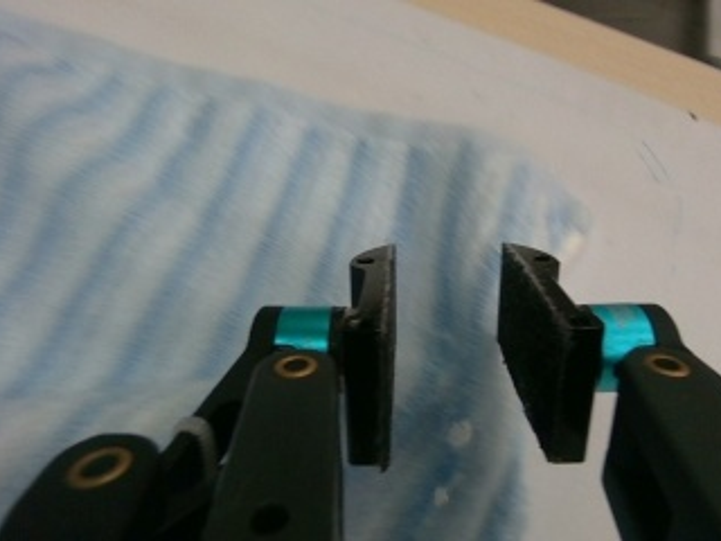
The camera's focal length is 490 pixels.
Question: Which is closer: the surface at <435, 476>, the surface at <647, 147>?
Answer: the surface at <435, 476>

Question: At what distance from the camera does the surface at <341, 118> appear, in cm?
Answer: ~16.7 cm

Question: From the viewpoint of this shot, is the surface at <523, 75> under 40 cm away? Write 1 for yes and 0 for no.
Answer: 1

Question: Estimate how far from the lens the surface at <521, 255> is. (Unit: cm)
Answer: ~9.3 cm

